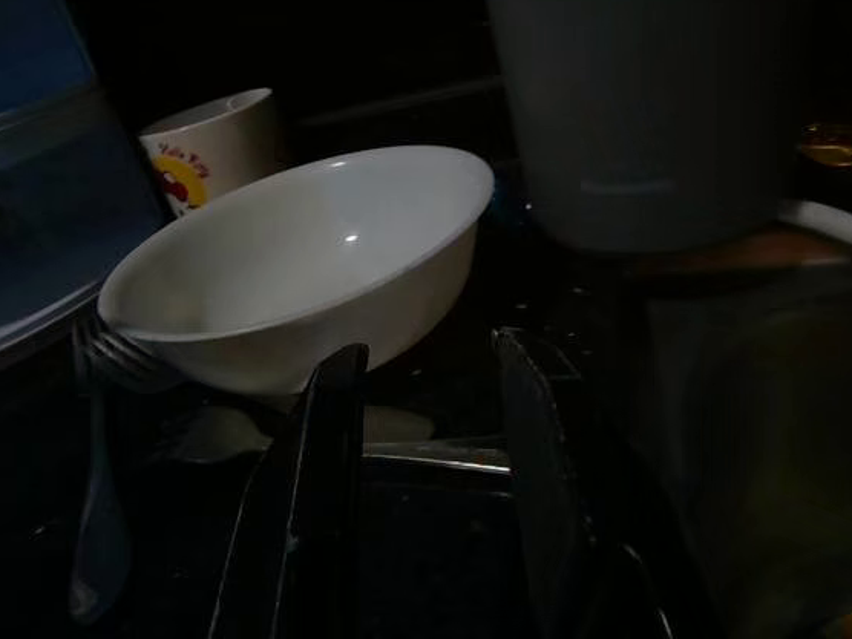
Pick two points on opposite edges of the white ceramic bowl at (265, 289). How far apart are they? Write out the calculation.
True span ≈ 12.5 cm
Edge pixels: (125, 334), (476, 222)
Span in pixels = √((476 - 125)² + (334 - 222)²) = 368 px
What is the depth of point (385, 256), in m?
0.289
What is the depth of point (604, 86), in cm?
22.7
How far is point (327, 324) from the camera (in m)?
0.191
